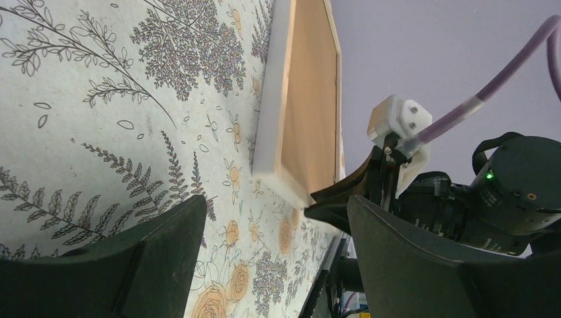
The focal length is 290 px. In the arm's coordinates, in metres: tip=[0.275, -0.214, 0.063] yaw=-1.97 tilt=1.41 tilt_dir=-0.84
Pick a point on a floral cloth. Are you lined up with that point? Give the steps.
Floral cloth: at (131, 79)
Where the gripper would land, going straight down: (189, 201)
Gap right in the picture ≈ -0.051 m
Gap up in the picture ≈ 0.052 m
Picture right, in the arm's axes = (cos(yaw), sin(yaw)) = (cos(-1.97), sin(-1.97)) = (-0.389, -0.921)
Picture up, in the arm's axes = (-sin(yaw), cos(yaw)) = (0.921, -0.389)
Move = gap right × picture right + gap up × picture up = -0.051 × (-0.389, -0.921) + 0.052 × (0.921, -0.389) = (0.068, 0.027) m
New position = tip + move = (0.275, -0.214) + (0.068, 0.027) = (0.343, -0.187) m
Distance to move = √(0.068² + 0.027²) = 0.073 m
Lined up (within 0.02 m)? 0.073 ≥ 0.02, so no
